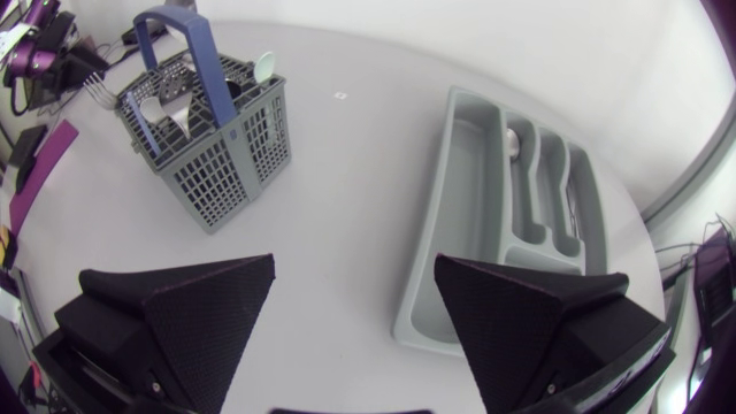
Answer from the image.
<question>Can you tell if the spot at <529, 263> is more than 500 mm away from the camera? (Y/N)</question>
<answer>N.</answer>
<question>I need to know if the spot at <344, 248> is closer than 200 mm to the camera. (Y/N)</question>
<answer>N.</answer>
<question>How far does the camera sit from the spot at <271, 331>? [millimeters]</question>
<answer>Looks like 212 mm.</answer>
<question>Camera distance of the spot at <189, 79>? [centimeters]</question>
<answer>Roughly 22.0 cm.</answer>
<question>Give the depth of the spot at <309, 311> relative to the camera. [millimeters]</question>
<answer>It's about 228 mm away.</answer>
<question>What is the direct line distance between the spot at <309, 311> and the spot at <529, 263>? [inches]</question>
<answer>The distance is about 9.4 in.</answer>
